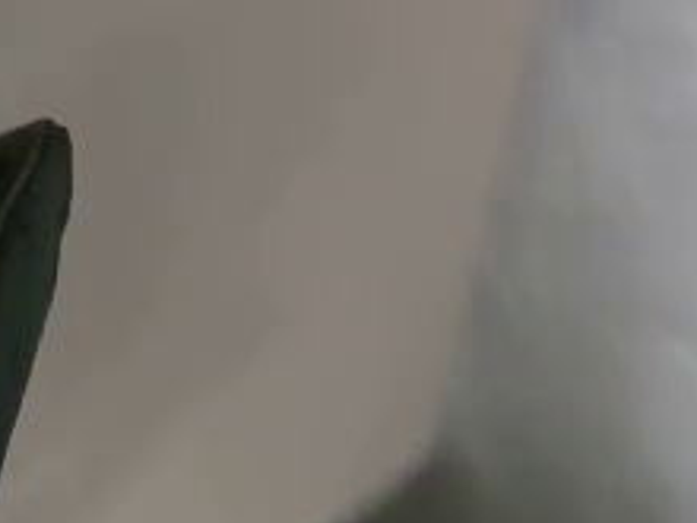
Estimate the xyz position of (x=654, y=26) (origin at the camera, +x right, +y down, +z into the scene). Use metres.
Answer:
(0.213, -0.163, 0.702)

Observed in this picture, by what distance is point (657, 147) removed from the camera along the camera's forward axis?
69.8 cm

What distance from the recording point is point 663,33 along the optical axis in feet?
2.30

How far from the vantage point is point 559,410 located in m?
0.71

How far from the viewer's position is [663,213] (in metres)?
0.69

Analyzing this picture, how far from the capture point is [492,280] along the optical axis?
72.5cm

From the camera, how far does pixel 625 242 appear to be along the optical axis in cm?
70.1

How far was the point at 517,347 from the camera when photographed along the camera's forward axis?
71.6cm

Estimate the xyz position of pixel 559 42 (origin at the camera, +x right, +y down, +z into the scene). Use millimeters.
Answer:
(150, -155, 718)

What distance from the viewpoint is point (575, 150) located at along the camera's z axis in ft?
2.33

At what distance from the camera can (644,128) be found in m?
0.70

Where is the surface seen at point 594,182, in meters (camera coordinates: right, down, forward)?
(0.170, -0.055, 0.706)
